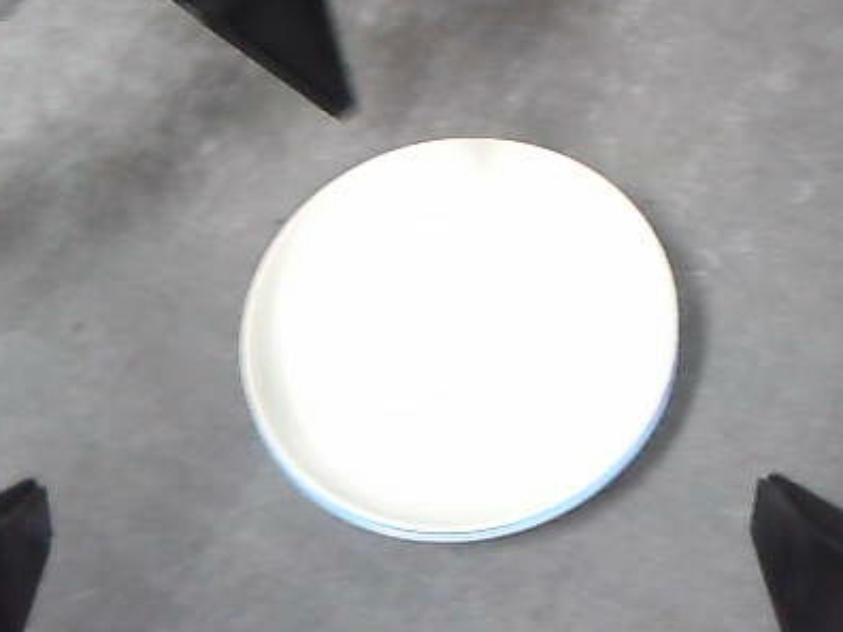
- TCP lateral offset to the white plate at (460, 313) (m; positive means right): +0.03
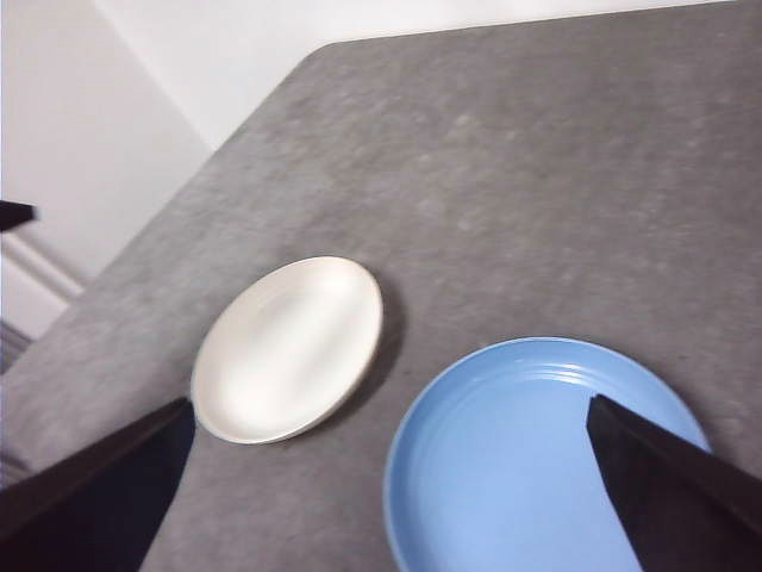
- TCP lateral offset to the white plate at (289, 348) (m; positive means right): -0.10
